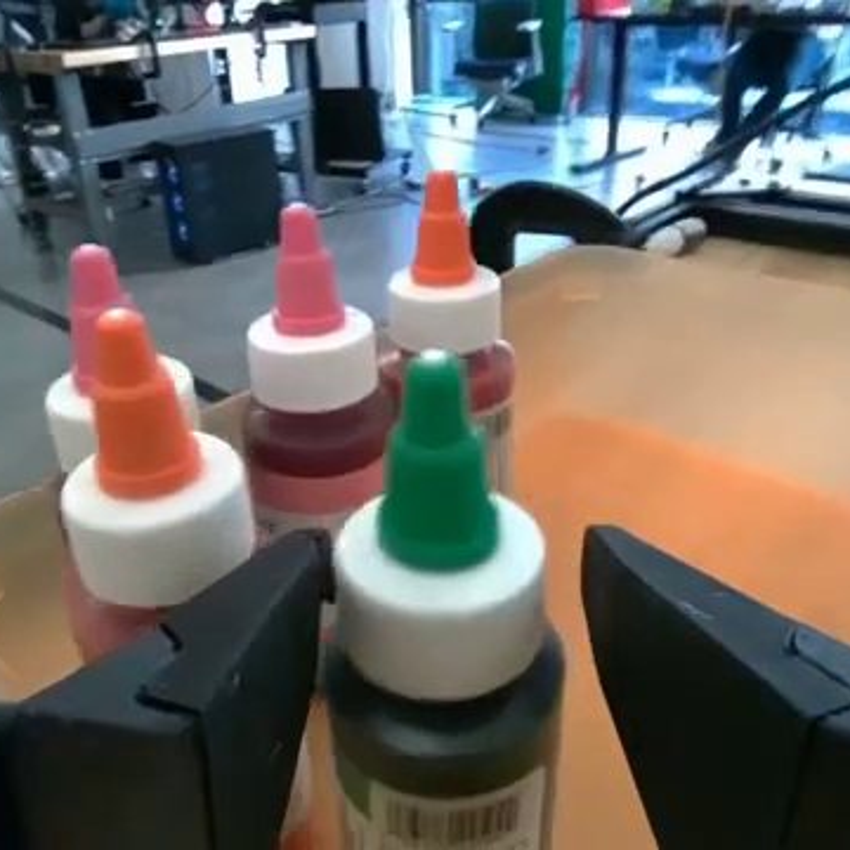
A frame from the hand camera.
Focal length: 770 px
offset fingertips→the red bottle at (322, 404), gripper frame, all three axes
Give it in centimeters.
left 2.4 cm; up 0.7 cm; forward 5.2 cm

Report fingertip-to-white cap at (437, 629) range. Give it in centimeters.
2.7 cm

